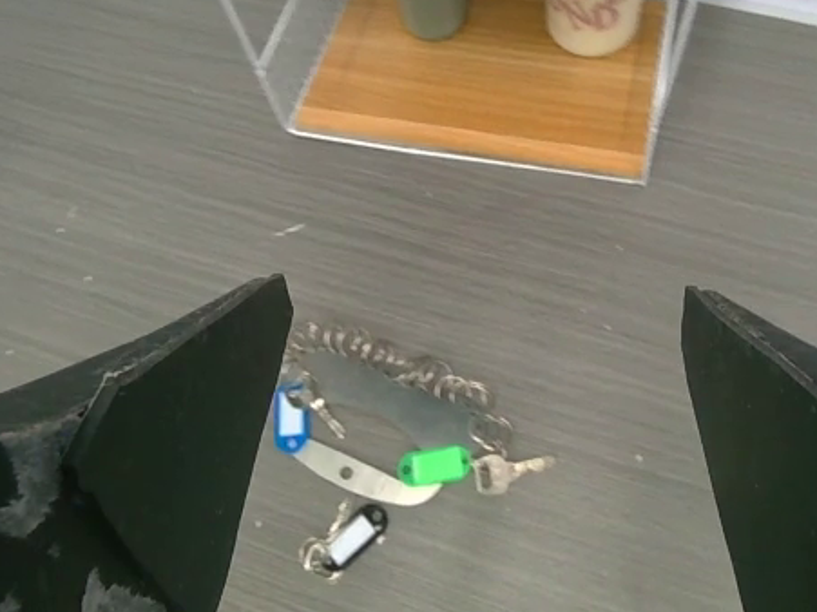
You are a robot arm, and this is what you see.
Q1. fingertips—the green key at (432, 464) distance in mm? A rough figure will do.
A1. 338 millimetres

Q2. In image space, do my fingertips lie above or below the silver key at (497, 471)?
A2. above

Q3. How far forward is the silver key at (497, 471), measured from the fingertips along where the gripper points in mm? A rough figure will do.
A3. 86 millimetres

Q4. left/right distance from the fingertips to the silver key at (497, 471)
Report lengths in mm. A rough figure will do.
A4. 5 millimetres to the right

